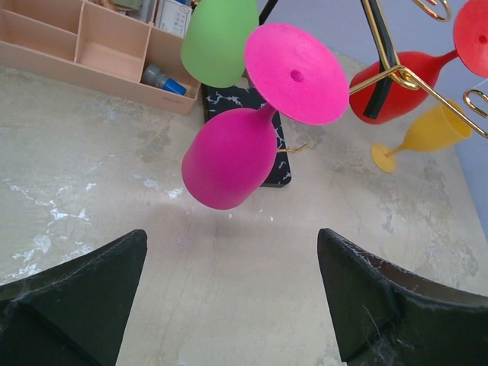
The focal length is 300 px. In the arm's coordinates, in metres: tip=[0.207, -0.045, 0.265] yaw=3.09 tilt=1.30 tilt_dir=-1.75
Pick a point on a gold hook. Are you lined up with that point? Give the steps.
Gold hook: at (447, 11)
Spot straight below the gripper: (149, 288)
Gap right in the picture ≈ 0.245 m
Gap up in the picture ≈ 0.279 m
Picture right, in the arm's axes = (cos(yaw), sin(yaw)) = (cos(3.09), sin(3.09)) = (-0.999, 0.052)
Picture up, in the arm's axes = (-sin(yaw), cos(yaw)) = (-0.052, -0.999)
Move = gap right × picture right + gap up × picture up = 0.245 × (-0.999, 0.052) + 0.279 × (-0.052, -0.999) = (-0.259, -0.266) m
New position = tip + move = (0.207, -0.045) + (-0.259, -0.266) = (-0.052, -0.311) m
Distance to move = √((-0.259)² + (-0.266)²) = 0.371 m
Lined up (within 0.02 m)? 0.371 ≥ 0.02, so no
